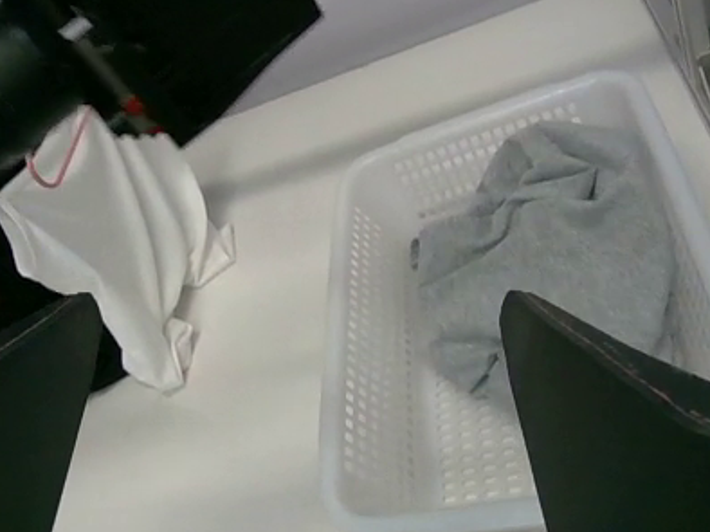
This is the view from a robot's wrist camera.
Report the depth value at the spot at pixel [271, 119]. I need it in millimeters. No need to be exact. Number only.
987

Tell me the distance from the viewpoint to the spot at pixel [191, 98]. I need it in millimeters. No need to be exact. Number only.
273

Distance of the spot at pixel [483, 368] from the lens? I need it in millimeters. No need to be exact. Number only.
536

Report the depth value at the spot at pixel [386, 278]. I need it in millimeters. No need to be exact. Number only.
620

Is the spot at pixel [101, 449] nearer to the camera than the spot at pixel [35, 235], or the other way round?
spot at pixel [35, 235]

What's the as-the-crow-flies distance from the spot at pixel [191, 98] to the spot at pixel [74, 329]? I need it in millimeters. No need to be exact. Number only.
160

